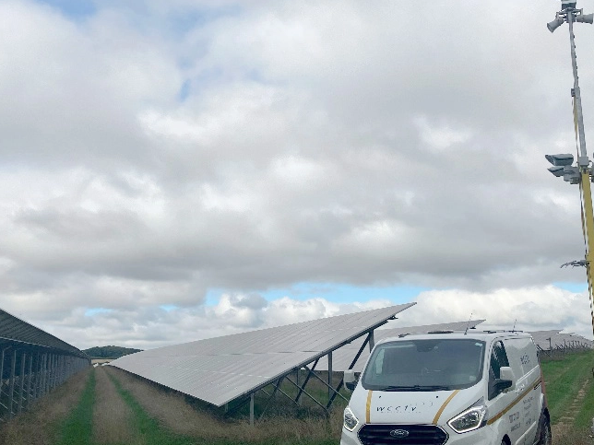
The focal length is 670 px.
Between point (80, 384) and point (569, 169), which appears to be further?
point (80, 384)

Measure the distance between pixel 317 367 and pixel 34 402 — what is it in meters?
14.1

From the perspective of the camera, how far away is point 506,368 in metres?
9.89

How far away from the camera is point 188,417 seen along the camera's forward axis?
20.3 m

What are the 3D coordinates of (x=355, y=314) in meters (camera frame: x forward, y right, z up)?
(26.34, 2.30, -3.62)

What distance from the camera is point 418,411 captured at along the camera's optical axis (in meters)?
9.39

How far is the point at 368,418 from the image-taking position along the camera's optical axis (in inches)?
378

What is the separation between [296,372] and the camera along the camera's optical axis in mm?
19487

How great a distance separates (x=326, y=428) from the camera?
53.5 feet

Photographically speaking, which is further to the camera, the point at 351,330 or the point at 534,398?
the point at 351,330

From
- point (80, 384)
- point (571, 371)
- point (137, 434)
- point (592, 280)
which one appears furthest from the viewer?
point (80, 384)

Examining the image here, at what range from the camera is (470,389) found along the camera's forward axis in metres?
9.66

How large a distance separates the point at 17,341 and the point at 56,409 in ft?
25.6

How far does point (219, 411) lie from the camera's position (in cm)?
2185

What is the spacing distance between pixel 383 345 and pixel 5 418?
20392 millimetres

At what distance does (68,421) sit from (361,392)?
16.3 metres

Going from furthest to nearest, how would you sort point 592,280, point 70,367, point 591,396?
point 70,367 > point 591,396 > point 592,280

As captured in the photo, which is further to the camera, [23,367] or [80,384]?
[80,384]

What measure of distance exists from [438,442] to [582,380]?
28.2 meters

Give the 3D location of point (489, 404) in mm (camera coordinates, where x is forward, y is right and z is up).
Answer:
(9523, 2708, -2569)

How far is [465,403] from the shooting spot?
938 cm

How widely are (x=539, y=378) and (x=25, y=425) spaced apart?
52.5ft

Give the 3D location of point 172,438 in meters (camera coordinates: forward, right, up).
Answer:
(17.19, -3.17, -5.51)
